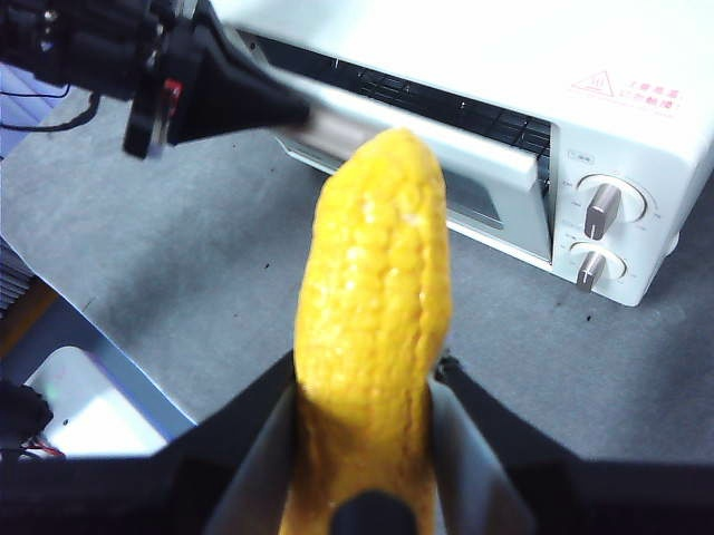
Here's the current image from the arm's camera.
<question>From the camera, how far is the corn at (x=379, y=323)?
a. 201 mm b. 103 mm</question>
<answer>b</answer>
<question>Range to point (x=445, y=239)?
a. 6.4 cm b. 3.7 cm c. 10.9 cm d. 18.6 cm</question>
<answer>c</answer>
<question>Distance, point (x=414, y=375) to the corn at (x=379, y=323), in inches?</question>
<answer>0.6 in.</answer>
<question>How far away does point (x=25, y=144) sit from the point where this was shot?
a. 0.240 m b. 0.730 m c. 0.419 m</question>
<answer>b</answer>
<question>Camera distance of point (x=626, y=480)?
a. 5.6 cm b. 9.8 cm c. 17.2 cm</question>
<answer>a</answer>
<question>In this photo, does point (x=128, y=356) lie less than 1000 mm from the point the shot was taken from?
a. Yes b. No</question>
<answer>a</answer>
